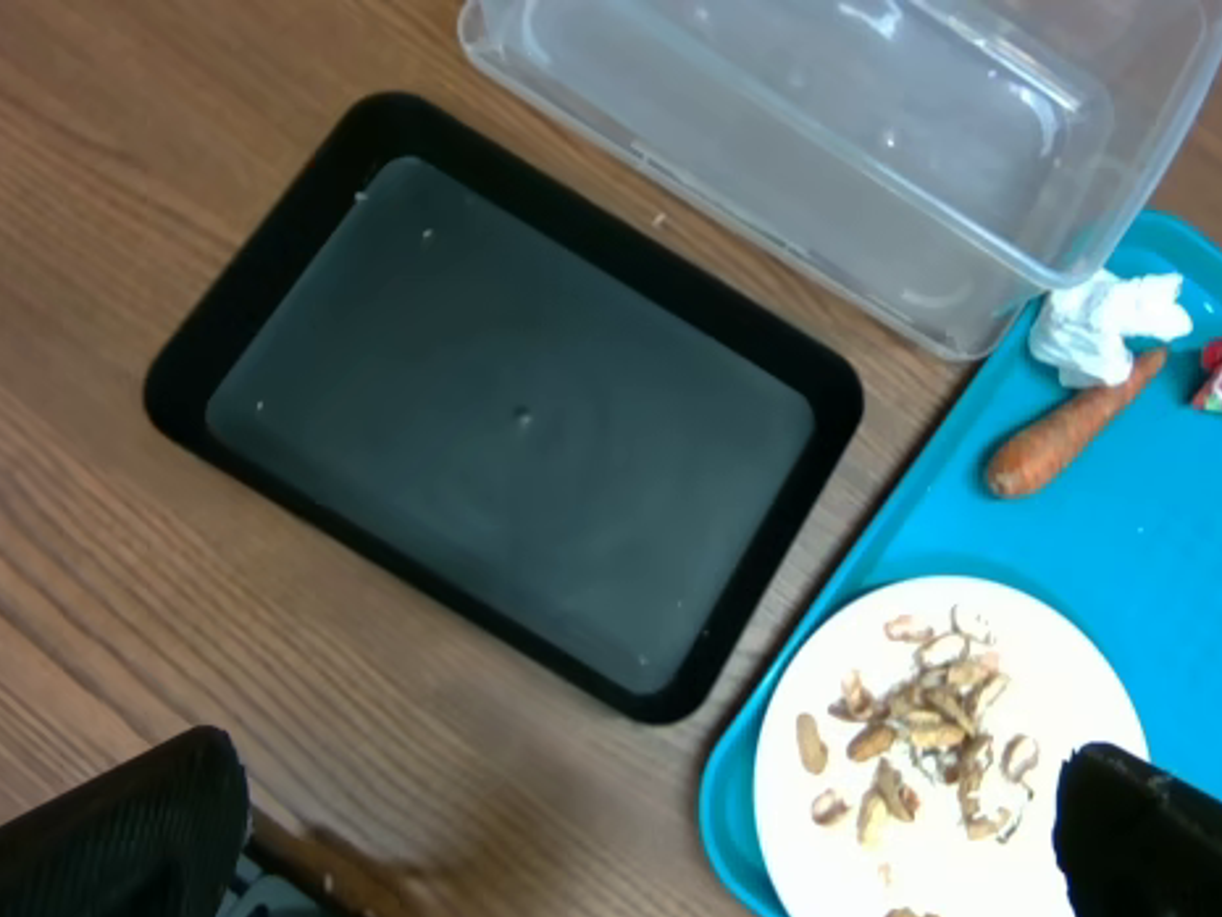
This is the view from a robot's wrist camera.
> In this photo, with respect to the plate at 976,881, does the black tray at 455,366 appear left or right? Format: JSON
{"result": "left"}
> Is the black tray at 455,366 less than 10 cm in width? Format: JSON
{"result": false}
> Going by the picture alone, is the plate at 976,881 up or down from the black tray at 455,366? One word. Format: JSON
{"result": "down"}
